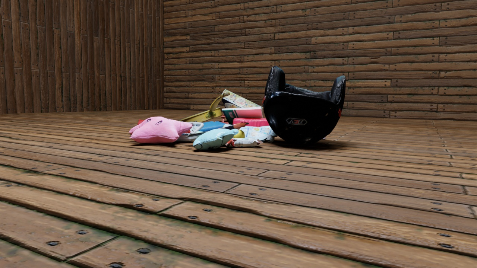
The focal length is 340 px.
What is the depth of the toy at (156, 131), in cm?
100.9
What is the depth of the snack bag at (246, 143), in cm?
97.1
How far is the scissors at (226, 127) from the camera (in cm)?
102.5
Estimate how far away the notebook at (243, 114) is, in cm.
138.1
